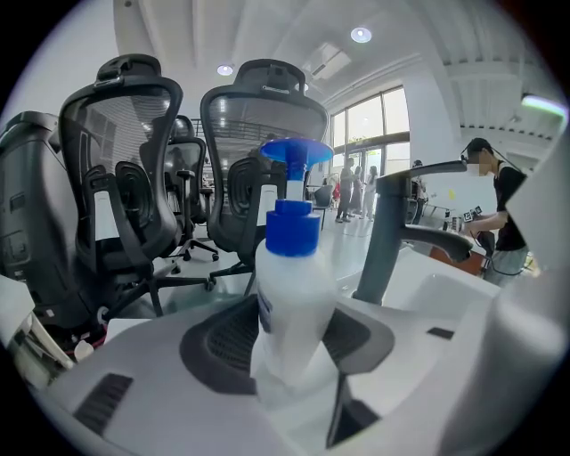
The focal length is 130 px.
If I drew a straight line from the spot at pixel <370, 176> to the white pump bottle at pixel <289, 286>, how long would it be, in m? Roughly is fine. Leave out the unit. -> 4.35
If I drew a straight line from the spot at pixel <344, 224> to the spot at pixel <248, 259>, how long would it be, in m? Roughly is fine. Leave out the unit. -> 2.75
If I drew a straight line from the spot at pixel <172, 175> to the spot at pixel <336, 269>, how long would it be, in m? Roughly is fine. Leave out the unit. -> 1.47
If I drew a straight line from the spot at pixel <175, 164> to the spot at pixel <181, 175>, how long would it be, in m? Roughly is fine. Leave out the unit. -> 0.33
Give the depth of the white pump bottle at pixel <289, 286> relative to the camera. (in m) Roughly is fine. Leave out the unit. -> 0.06
Which of these two is further from the camera: the spot at pixel <172, 175>, the spot at pixel <181, 175>? -> spot at pixel <172, 175>
The spot at pixel <370, 176> nearer to the lens than the spot at pixel <344, 224>? Yes or no? -> No
The spot at pixel <248, 259> or the spot at pixel <336, 269>, which one's closer? -> spot at pixel <248, 259>
